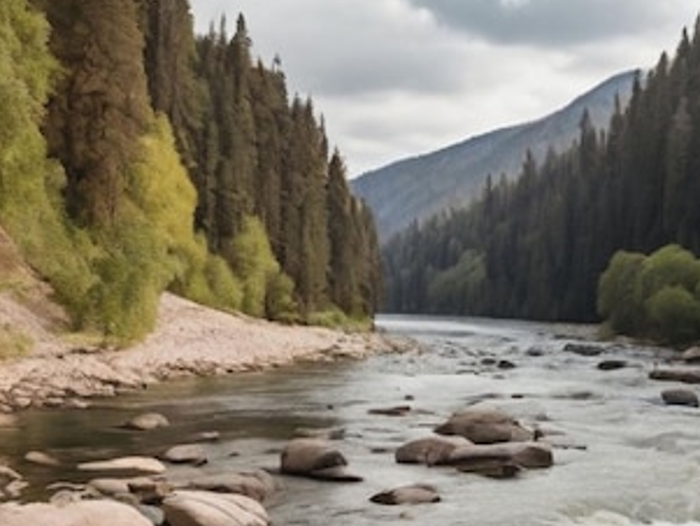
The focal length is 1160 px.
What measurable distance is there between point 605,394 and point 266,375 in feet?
49.0

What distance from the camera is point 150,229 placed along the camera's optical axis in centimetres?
5740

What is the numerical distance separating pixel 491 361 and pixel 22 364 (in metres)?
30.9

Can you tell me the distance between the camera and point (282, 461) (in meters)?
23.3

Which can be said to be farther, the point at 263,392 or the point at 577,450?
the point at 263,392

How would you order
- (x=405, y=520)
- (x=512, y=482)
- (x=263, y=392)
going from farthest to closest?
(x=263, y=392)
(x=512, y=482)
(x=405, y=520)

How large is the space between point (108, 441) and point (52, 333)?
2089 cm

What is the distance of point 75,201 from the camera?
54828 mm

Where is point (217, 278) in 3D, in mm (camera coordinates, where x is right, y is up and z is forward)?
(-8539, -1024, 76771)

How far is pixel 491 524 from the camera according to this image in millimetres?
18024

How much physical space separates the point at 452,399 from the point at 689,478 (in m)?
18.5

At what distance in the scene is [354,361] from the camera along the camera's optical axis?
6472 centimetres

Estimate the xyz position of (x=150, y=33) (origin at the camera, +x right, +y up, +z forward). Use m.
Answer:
(-13.36, 15.39, 80.68)

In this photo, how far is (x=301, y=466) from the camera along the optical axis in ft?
74.2

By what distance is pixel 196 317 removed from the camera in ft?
213

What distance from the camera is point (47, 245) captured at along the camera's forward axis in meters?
47.8

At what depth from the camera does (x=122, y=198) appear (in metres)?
58.1

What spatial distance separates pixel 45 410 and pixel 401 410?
10245 millimetres

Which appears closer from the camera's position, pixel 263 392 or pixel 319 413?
pixel 319 413

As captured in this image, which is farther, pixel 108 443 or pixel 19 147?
pixel 19 147

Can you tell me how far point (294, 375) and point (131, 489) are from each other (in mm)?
30983

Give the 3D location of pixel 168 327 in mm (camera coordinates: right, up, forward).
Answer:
(-9022, -3240, 59299)

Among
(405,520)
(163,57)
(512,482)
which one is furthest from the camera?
(163,57)
